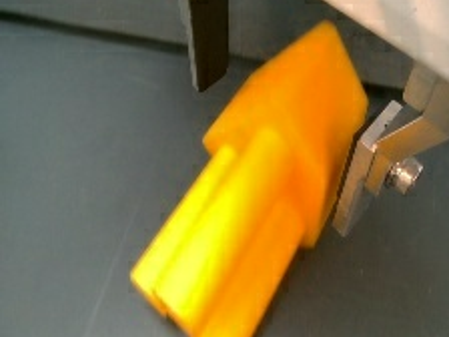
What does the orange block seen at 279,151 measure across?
53mm
